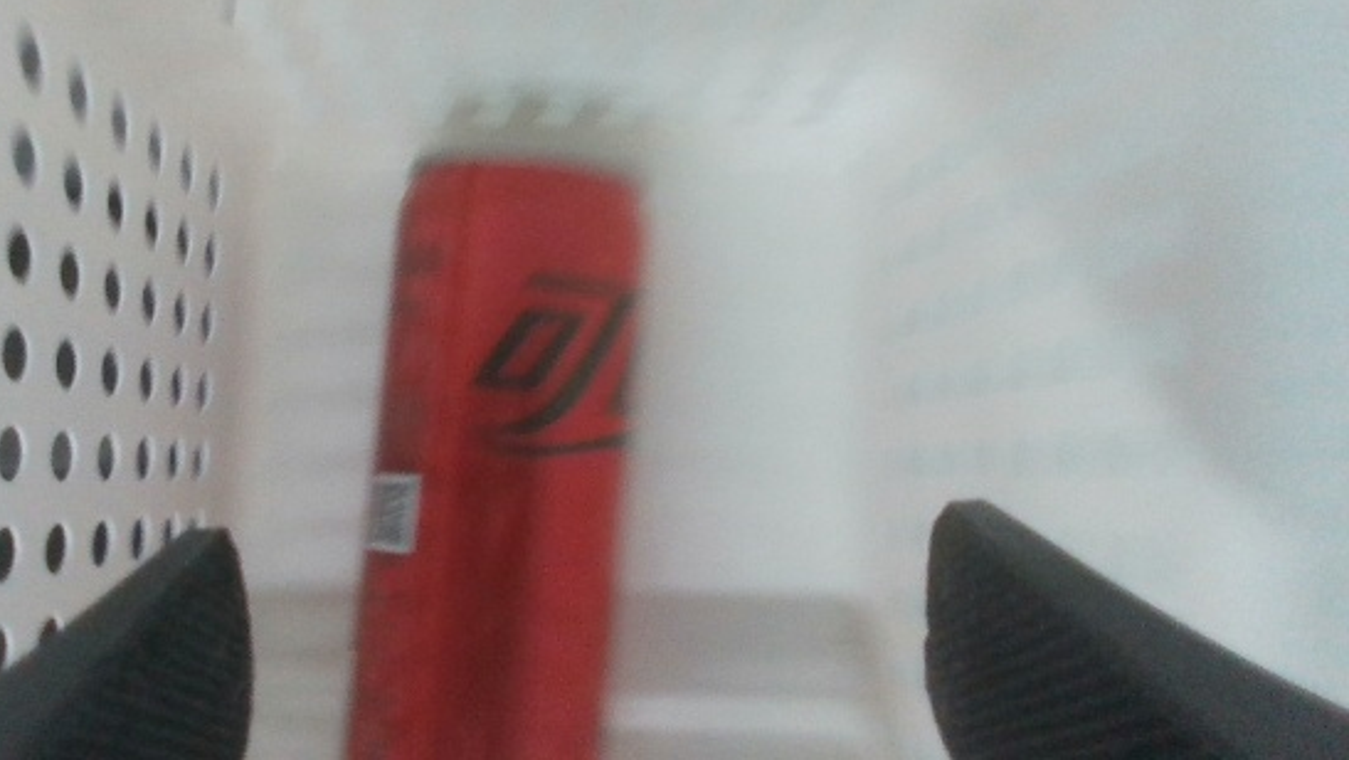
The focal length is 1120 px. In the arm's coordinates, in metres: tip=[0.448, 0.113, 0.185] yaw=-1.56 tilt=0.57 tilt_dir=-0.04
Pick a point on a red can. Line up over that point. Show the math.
Red can: at (509, 477)
Where the gripper would land: (569, 576)
Error right in the picture ≈ -0.012 m
Error up in the picture ≈ 0.021 m
Picture right, in the arm's axes = (cos(yaw), sin(yaw)) = (cos(-1.56), sin(-1.56)) = (0.011, -1.000)
Picture up, in the arm's axes = (-sin(yaw), cos(yaw)) = (1.000, 0.011)
Move = error right × picture right + error up × picture up = -0.012 × (0.011, -1.000) + 0.021 × (1.000, 0.011) = (0.021, 0.012) m
Target = tip + move = (0.448, 0.113) + (0.021, 0.012) = (0.469, 0.125) m
Length of the move = √(0.021² + 0.012²) = 0.024 m
Lined up before the move (within 0.02 m)? 0.024 ≥ 0.02, so no
